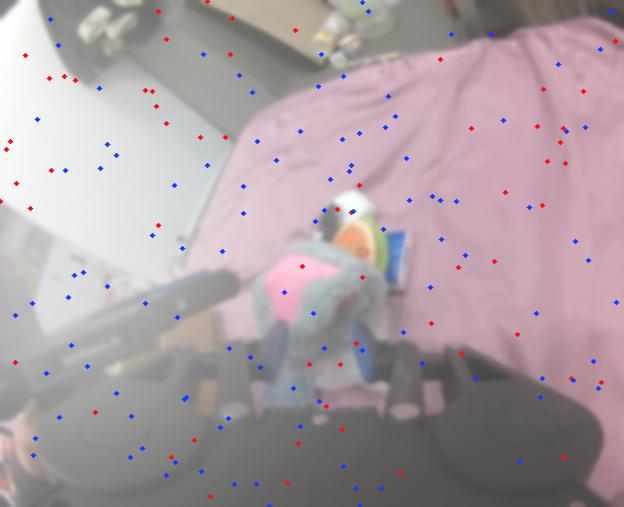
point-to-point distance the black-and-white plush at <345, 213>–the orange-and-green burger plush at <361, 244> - 6 cm.
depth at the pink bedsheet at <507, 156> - 23 cm.
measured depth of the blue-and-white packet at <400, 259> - 24 cm.
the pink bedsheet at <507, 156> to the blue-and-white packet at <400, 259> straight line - 15 cm.
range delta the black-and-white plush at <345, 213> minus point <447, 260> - 6 cm.
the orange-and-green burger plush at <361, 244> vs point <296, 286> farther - The orange-and-green burger plush at <361, 244>.
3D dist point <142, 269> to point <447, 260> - 140 cm.
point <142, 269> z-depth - 123 cm.
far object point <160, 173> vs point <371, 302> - Point <160, 173>.
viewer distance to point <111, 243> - 109 cm.
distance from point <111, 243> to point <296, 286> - 132 cm.
